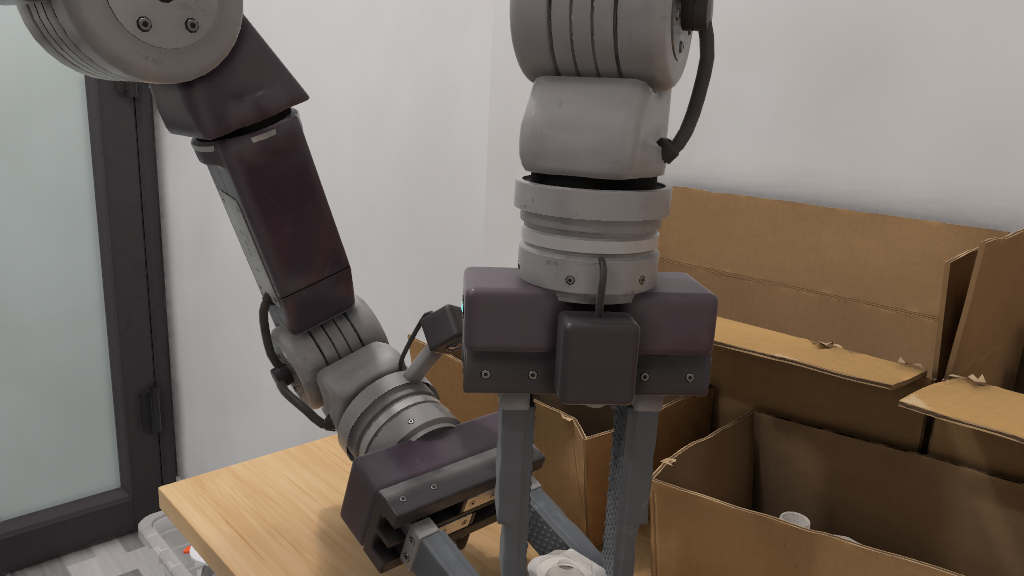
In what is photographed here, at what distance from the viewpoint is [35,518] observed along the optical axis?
5.338ft

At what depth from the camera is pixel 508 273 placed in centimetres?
35.3

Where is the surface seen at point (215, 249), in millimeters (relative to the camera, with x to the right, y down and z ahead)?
(-597, -77, 1524)

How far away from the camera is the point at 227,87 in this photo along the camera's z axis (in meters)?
0.417

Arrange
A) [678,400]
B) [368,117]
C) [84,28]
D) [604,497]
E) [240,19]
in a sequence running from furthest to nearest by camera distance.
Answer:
[368,117]
[678,400]
[604,497]
[240,19]
[84,28]

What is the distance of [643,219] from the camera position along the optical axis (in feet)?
1.025

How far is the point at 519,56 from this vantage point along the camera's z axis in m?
0.315

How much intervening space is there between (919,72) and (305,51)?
0.910m

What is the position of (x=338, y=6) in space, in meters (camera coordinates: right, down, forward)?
(-0.261, -0.424, 1.139)

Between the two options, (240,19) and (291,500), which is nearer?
(240,19)

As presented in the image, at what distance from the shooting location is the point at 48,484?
5.383ft

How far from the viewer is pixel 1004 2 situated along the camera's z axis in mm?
586

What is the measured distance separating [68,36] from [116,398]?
1528 millimetres

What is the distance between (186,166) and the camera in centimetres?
155.4

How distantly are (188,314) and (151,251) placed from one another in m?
0.164

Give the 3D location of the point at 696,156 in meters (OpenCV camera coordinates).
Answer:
(0.190, -0.136, 0.781)

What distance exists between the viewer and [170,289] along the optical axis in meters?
1.698

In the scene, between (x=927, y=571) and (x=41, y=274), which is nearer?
(x=927, y=571)

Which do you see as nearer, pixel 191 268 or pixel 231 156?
pixel 231 156

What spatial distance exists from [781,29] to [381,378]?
1.644ft

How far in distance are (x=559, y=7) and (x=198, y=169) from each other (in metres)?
1.391

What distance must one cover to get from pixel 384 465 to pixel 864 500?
0.327m

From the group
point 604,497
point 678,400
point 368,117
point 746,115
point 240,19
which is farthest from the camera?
point 368,117
